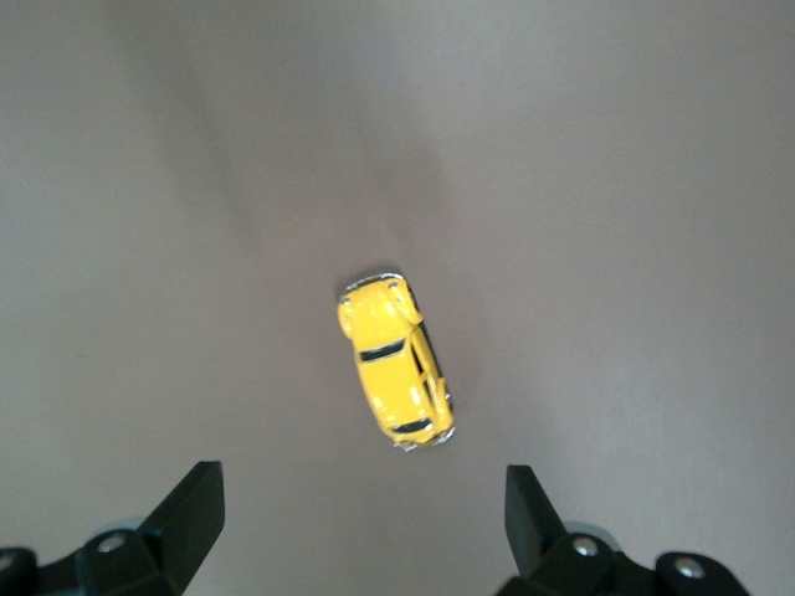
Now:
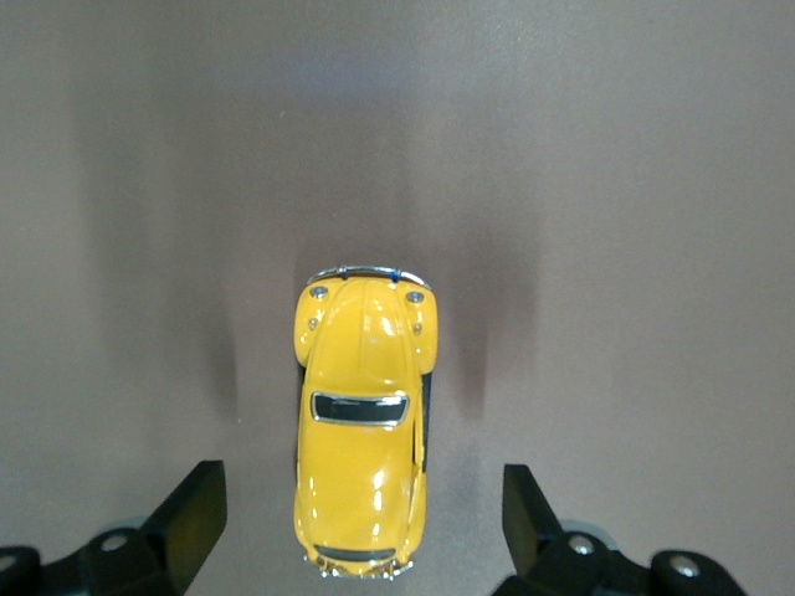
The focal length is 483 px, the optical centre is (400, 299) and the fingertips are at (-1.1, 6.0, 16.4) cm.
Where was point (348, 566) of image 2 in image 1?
[415, 437]
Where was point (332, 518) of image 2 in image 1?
[393, 410]
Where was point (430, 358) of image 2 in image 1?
[411, 314]
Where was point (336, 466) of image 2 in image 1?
[382, 382]
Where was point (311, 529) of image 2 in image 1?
[386, 419]
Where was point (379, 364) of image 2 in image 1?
[384, 326]
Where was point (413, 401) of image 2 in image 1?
[408, 338]
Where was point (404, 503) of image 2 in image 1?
[425, 394]
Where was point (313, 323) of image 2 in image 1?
[348, 318]
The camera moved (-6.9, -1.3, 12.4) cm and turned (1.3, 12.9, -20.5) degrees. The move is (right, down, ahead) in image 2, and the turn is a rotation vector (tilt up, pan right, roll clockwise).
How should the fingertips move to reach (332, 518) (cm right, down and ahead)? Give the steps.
Match in image 1: (393, 410)
Lens distortion: small
Corrected for the turn = (393, 410) rotated by (-1.3, -12.9, 20.5) degrees = (241, 396)
Disparity in y = 396 − 518 = -122 px
Pixels from centre = 396 − 299 = 97 px
Depth = (focal length × move down − pixels from centre × move ahead) ÷ disparity = (483 × (-1.3) − 97 × 12.4) ÷ (-122) = (-627.9 − 1202.8) ÷ (-122) = -1830.7 ÷ (-122) = 15.0 cm
Right of the camera = (x − centre x) × depth ÷ focal length = (332 − 400) × 15.0 ÷ 483 = -2.1 cm
Down from the camera = (y − centre y) × depth ÷ focal length = (518 − 299) × 15.0 ÷ 483 = 6.8 cm
Offset = (right, down, depth) − fingertips = (-2.1, 6.8, 15.0) − (-1.1, 6.0, 16.4) = (-1.0, 0.8, -1.4) cm
Between the fingers? yes
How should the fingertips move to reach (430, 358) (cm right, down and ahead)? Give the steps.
Match in image 1: (411, 314)
Lens distortion: small
Corrected for the turn = (411, 314) rotated by (-1.3, -12.9, 20.5) degrees = (295, 309)
Disparity in x = 295 − 430 = -135 px
Pixels from centre = 295 − 400 = -105 px
Depth = (focal length × move right − pixels from centre × move ahead) ÷ disparity = (483 × (-6.9) − (-105) × 12.4) ÷ (-135) = (-3332.7 − (-1302)) ÷ (-135) = -2030.7 ÷ (-135) = 15.0 cm
Right of the camera = (x − centre x) × depth ÷ focal length = (430 − 400) × 15.0 ÷ 483 = 0.9 cm
Down from the camera = (y − centre y) × depth ÷ focal length = (358 − 299) × 15.0 ÷ 483 = 1.8 cm
Offset = (right, down, depth) − fingertips = (0.9, 1.8, 15.0) − (-1.1, 6.0, 16.4) = (2.0, -4.2, -1.4) cm
Between the fingers? no
